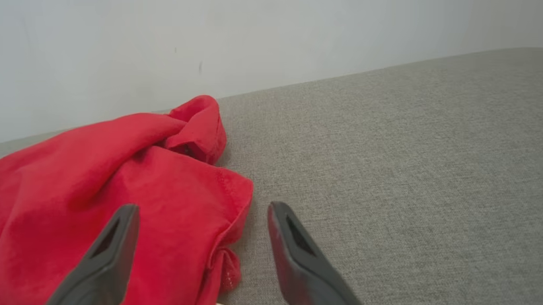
The point at (314, 207) appears at a camera distance of 20.4 centimetres.
Relative to the camera, the point at (324, 88) sits at a depth of 36.9 centimetres.
In this photo, of the point at (207, 24) and the point at (384, 274), the more distant one is the point at (207, 24).
